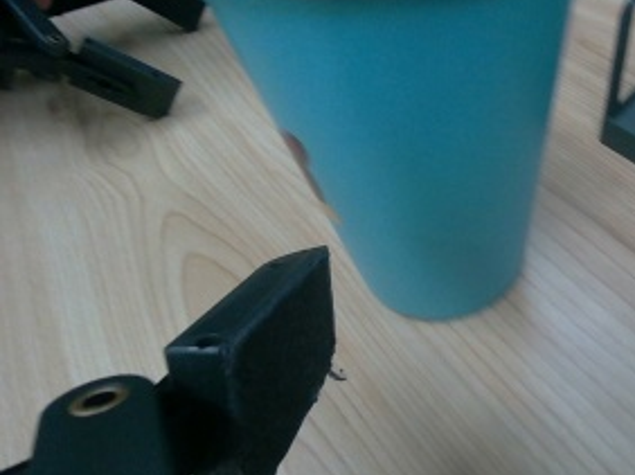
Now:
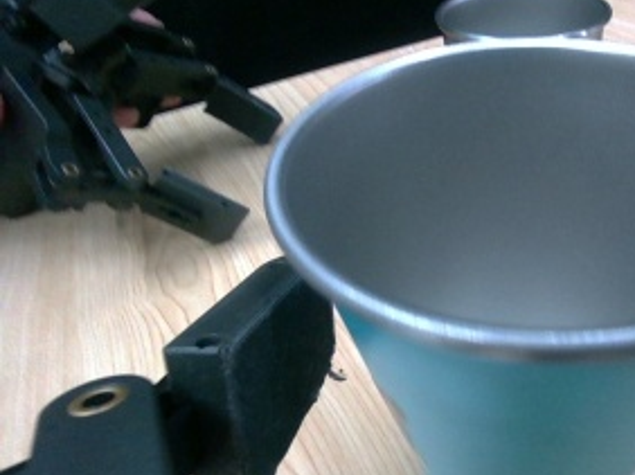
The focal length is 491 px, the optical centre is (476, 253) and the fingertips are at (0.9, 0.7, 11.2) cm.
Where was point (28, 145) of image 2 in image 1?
out of view
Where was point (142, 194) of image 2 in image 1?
[67, 62]
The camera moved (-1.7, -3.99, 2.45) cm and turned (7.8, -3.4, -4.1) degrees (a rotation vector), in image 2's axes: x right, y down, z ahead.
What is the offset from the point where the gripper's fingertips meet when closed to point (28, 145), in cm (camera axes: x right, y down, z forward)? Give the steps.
Same point in image 1: out of view, so can't triangulate
Depth by eye ≈ 19.1 cm
Right of the camera ≈ -17.6 cm
Down from the camera ≈ -4.3 cm
Offset = (right, down, depth) − fingertips = (-17.6, -4.3, 19.1) − (0.9, 0.7, 11.2) = (-18.5, -5.0, 7.9) cm
Is that point where the fingertips would close? no
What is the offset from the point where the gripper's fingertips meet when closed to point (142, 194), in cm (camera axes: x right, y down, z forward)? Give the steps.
Same point in image 1: (67, 62)
Lens distortion: small
With the camera's turn undone = (67, 62) rotated by (-7.8, 3.4, 4.1) degrees = (141, 117)
Disparity in y = 117 − 194 = -77 px
Pixels from centre = 117 − 253 = -136 px
Depth = (focal length × move down − pixels from centre × move ahead) ÷ disparity = (491 × (-3.99) − (-136) × 2.45) ÷ (-77) = (-1959.09 − (-333.2)) ÷ (-77) = -1625.89 ÷ (-77) = 21.1 cm
Right of the camera = (x − centre x) × depth ÷ focal length = (142 − 476) × 21.1 ÷ 491 = -14.4 cm
Down from the camera = (y − centre y) × depth ÷ focal length = (194 − 253) × 21.1 ÷ 491 = -2.5 cm
Offset = (right, down, depth) − fingertips = (-14.4, -2.5, 21.1) − (0.9, 0.7, 11.2) = (-15.3, -3.2, 9.9) cm
Is that point where the fingertips would close? no
